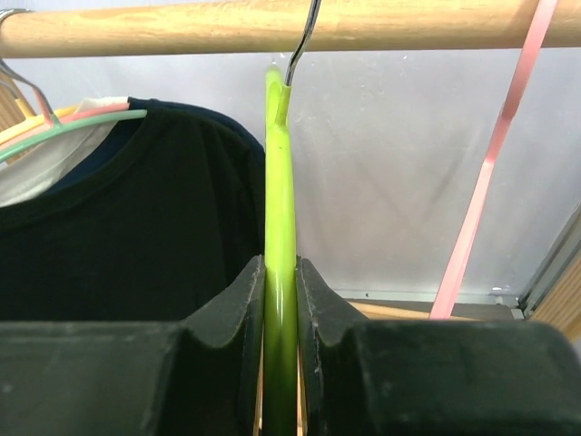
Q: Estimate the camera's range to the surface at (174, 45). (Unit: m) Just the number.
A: 0.216
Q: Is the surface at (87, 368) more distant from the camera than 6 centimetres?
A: No.
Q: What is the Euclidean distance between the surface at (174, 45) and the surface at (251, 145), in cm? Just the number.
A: 23.2
